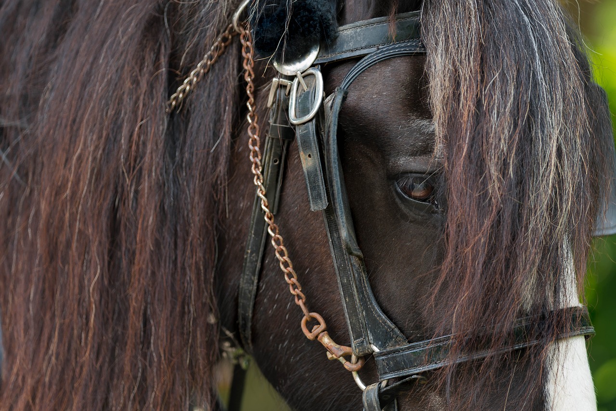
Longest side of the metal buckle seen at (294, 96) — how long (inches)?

2.0 in

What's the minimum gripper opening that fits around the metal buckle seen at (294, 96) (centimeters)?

2.7 cm

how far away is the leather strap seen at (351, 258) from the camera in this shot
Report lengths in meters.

0.639 m

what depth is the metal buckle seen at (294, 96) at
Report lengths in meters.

0.648 m

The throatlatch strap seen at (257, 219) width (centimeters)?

1.9 cm

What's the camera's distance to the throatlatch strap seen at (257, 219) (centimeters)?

69.4 cm

